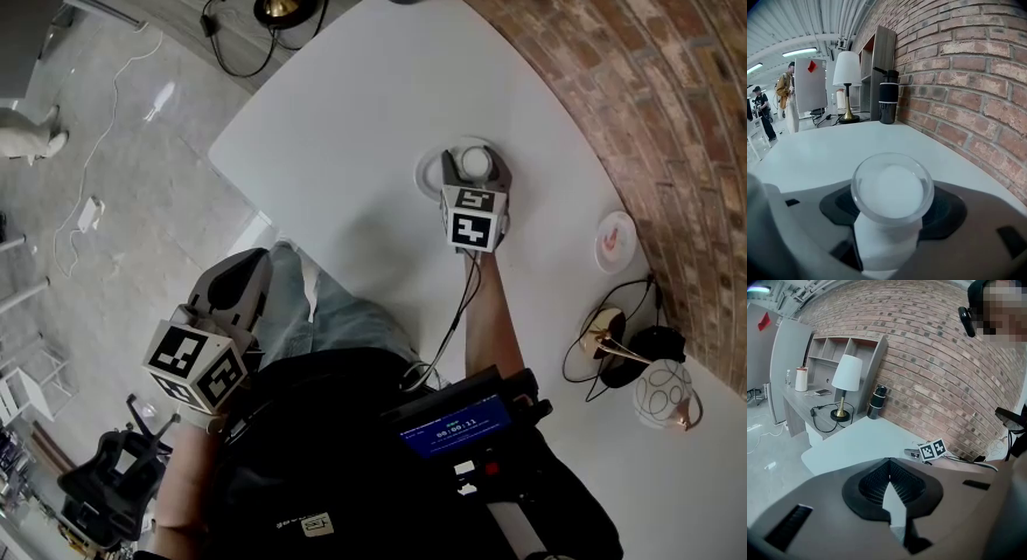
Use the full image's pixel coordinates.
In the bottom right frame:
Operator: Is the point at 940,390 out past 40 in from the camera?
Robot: No.
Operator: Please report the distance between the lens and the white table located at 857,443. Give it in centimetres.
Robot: Around 38.5 cm.
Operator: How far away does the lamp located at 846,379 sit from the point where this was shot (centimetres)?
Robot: Around 36.8 cm.
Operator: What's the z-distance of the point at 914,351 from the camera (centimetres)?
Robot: Around 47.3 cm.
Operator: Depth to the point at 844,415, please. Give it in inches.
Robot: Around 20.4 in.
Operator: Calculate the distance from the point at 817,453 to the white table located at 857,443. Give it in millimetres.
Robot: Around 183 mm.
